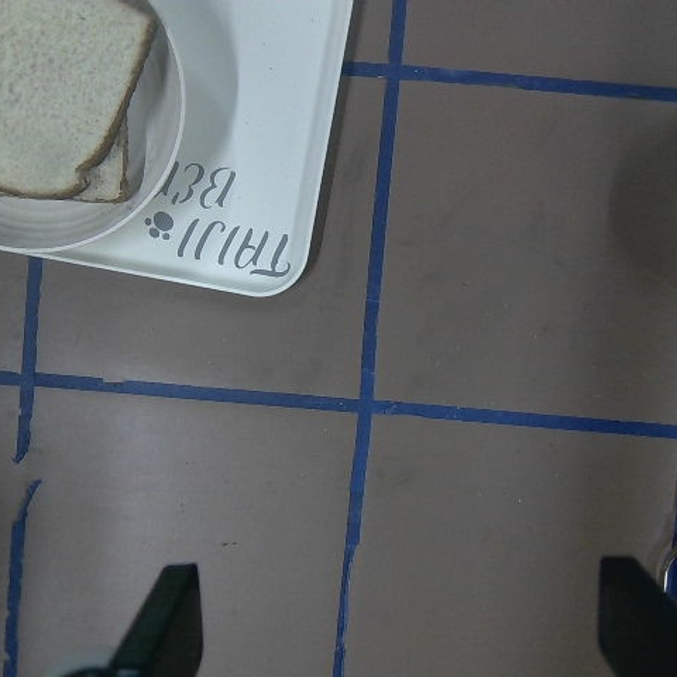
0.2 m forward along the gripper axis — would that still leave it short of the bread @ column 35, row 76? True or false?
True.
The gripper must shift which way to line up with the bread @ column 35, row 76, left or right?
left
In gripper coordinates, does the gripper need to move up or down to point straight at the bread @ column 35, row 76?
Up.
